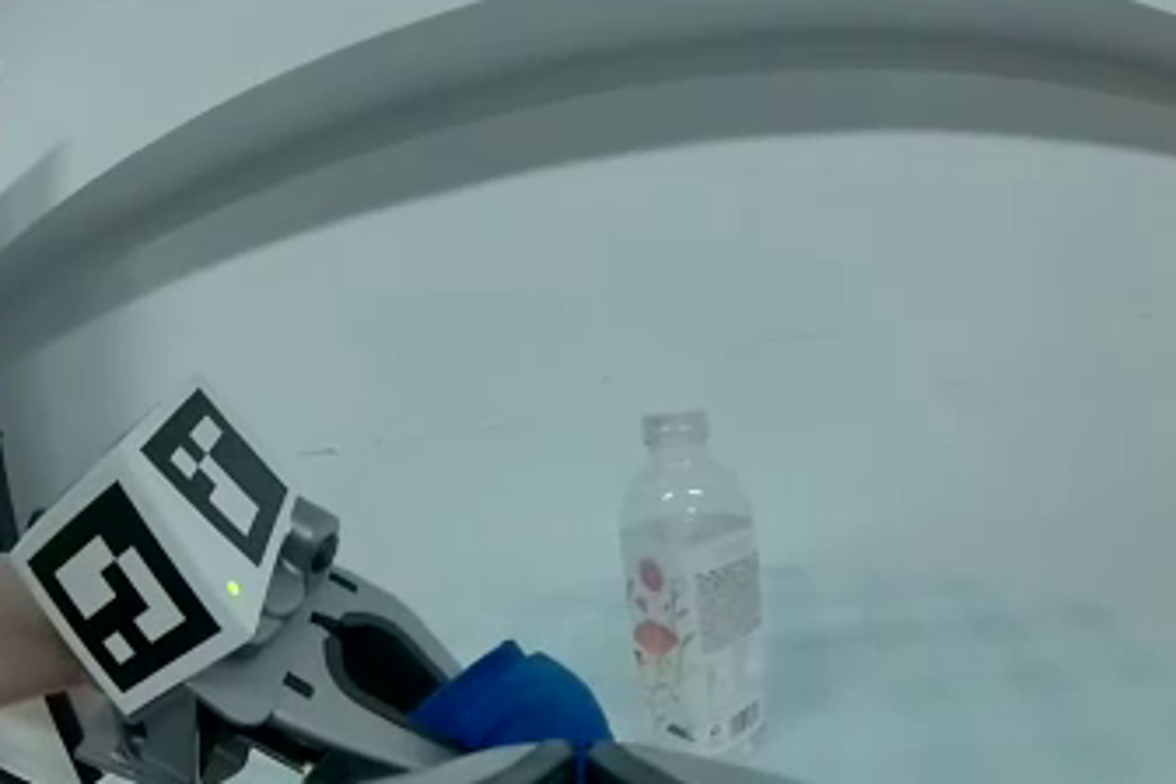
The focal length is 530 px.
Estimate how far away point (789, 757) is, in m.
0.320
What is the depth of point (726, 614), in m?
0.298
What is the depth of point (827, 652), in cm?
44.2
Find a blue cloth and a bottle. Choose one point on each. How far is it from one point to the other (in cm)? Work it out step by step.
Blue cloth: pixel (509, 698), depth ≈ 20.2 cm
Bottle: pixel (687, 516), depth ≈ 29.6 cm
Offset across the image ≈ 11.0 cm
Depth offset = 29.6 − 20.2 = 9.4 cm
Total distance = √(offset across the image² + depth offset²) = √(11.0² + 9.4²) = 14.5 cm
